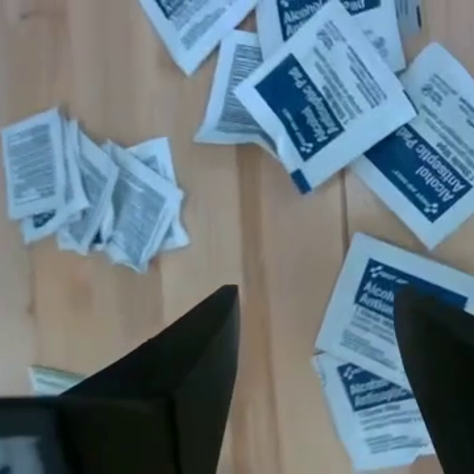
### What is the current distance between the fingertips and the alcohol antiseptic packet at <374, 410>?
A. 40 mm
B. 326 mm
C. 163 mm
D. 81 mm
D.

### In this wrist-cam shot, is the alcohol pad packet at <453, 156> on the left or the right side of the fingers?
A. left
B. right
B.

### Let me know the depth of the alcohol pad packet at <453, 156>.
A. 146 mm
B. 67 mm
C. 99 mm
A.

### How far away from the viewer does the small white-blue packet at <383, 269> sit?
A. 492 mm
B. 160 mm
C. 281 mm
B.

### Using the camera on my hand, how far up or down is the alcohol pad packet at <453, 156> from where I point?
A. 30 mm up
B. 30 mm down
A.

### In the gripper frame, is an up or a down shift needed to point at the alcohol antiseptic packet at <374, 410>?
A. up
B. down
B.

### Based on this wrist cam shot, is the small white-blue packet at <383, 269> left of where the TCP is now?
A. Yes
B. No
B.

